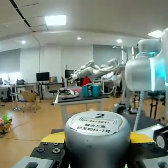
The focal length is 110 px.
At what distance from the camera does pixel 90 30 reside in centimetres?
358.1

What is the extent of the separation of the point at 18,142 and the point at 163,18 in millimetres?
4449

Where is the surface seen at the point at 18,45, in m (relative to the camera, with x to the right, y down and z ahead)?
(-2.936, -1.674, 4.057)

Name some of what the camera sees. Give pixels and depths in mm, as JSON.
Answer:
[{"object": "inspection probe", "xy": [97, 157], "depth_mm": 64}]

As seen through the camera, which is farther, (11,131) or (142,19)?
(142,19)

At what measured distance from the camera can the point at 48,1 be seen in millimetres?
1736

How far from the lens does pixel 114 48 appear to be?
4.973 metres

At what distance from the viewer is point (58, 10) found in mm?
2200

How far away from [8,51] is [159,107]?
6610 millimetres

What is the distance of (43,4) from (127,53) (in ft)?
13.937

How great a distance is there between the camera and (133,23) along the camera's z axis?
2.817 m

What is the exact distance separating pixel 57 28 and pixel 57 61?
1672 mm

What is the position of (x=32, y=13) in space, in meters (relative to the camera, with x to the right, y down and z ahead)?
(-1.345, -1.706, 2.072)

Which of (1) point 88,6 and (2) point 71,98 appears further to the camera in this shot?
(1) point 88,6

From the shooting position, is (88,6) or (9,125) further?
(88,6)

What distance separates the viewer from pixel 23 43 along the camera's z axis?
393.8 cm

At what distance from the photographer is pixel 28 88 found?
4.463 metres

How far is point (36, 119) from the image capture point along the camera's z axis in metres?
2.570
